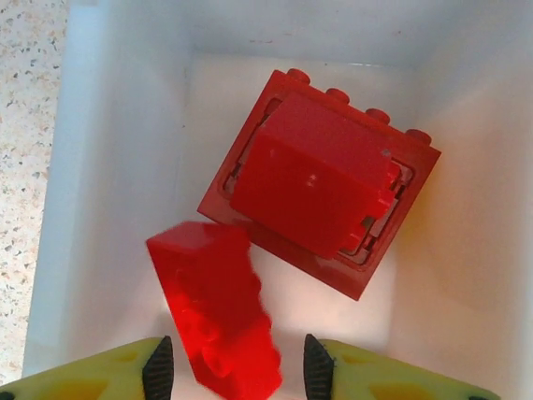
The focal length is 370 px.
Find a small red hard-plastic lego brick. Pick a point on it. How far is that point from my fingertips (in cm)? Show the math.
Where the fingertips would meet: at (238, 357), depth ≈ 9.3 cm
Small red hard-plastic lego brick: at (209, 280), depth ≈ 11.1 cm
Ahead = object depth − fingertip depth = 11.1 − 9.3 = 1.8 cm
Right of the fingertips ≈ -0.9 cm
Down from the fingertips ≈ -1.7 cm
Total distance = √(ahead² + right² + down²) = √(1.8² + (-0.9)² + (-1.7)²) = 2.6 cm
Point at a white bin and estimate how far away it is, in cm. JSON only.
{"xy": [165, 77], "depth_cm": 13.1}
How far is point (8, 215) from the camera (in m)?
0.17
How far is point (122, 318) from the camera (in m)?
0.12
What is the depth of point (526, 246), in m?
0.08
